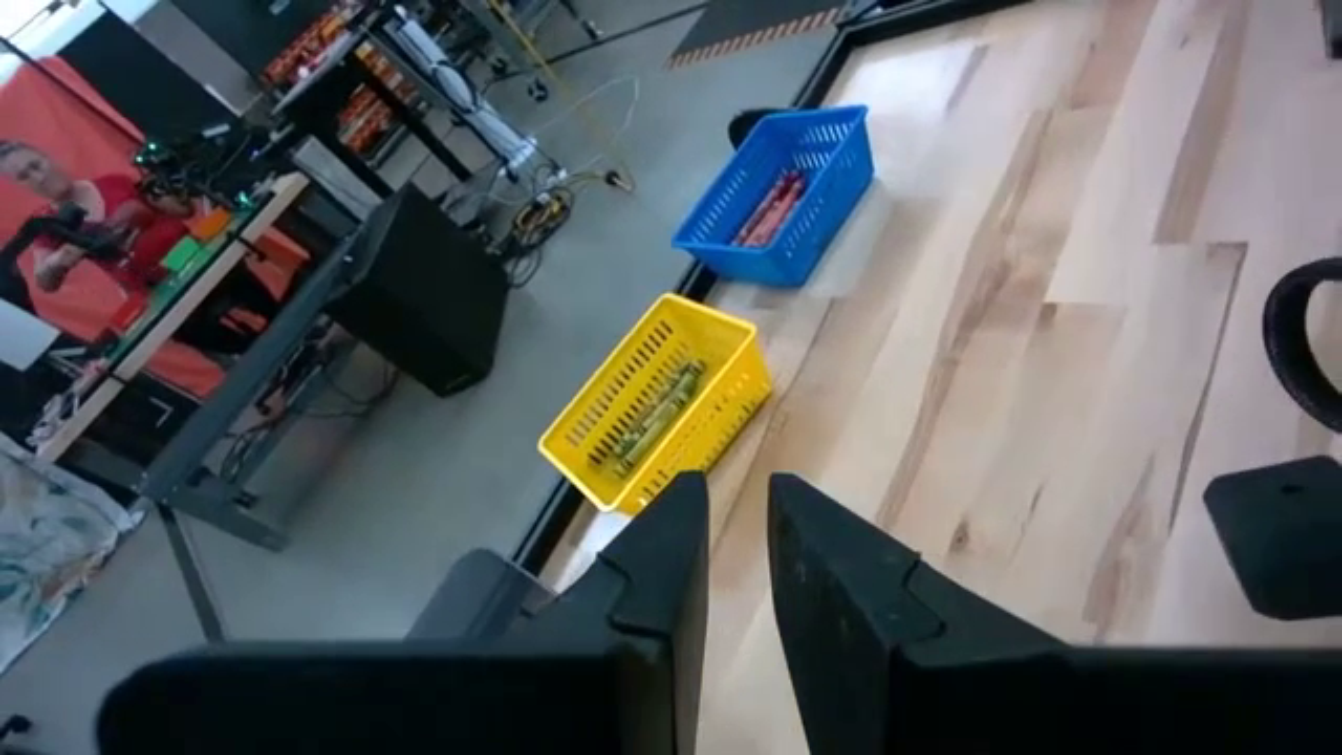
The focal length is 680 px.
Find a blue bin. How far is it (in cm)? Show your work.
Position in the image: (812, 143)
Opposite edges: (728, 276), (841, 107)
Size in pixels = sqrt((841 - 728)^2 + (276 - 107)^2) = 203 px
True size: about 15.9 cm
Depth = focal length * true size / size in pixels = 680 * 15.9 / 203 = 53.3 cm
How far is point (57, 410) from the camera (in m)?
2.307
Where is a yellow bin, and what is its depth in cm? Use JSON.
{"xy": [682, 334], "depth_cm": 52.9}
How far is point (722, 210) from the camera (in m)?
0.580
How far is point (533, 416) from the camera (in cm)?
224.1
